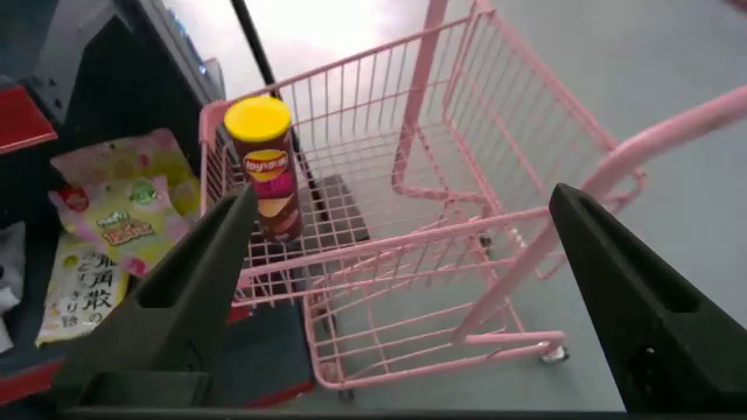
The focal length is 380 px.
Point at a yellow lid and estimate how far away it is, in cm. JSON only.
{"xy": [258, 117], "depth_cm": 41.1}
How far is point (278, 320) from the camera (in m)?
1.010
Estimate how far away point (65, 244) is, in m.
0.694
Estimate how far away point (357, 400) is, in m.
0.984
